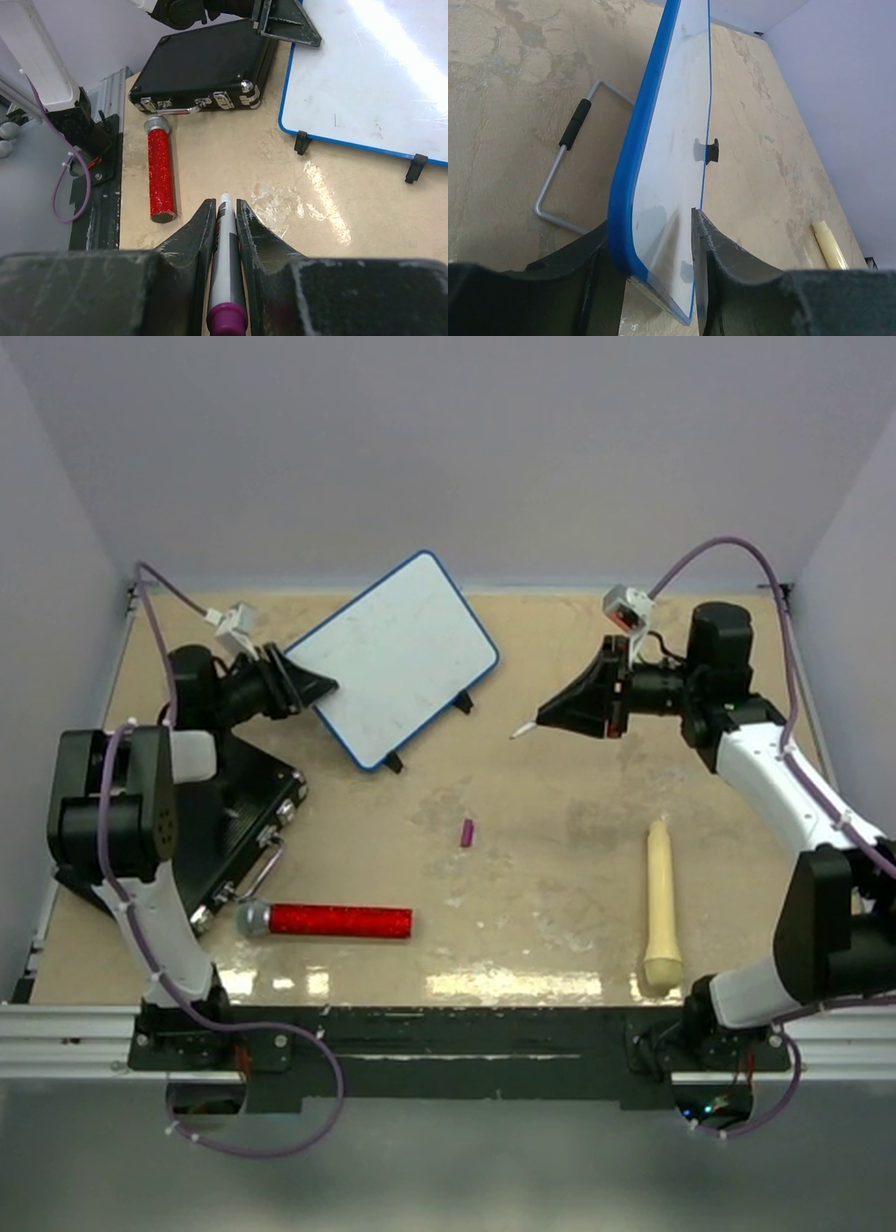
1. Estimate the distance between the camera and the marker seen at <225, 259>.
Somewhere near 0.098 m.
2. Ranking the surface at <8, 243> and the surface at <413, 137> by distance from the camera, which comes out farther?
Looks like the surface at <8, 243>.
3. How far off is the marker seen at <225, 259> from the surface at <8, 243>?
It comes to 0.699 m.
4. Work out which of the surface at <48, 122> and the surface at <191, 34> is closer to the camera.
Pretty sure it's the surface at <48, 122>.
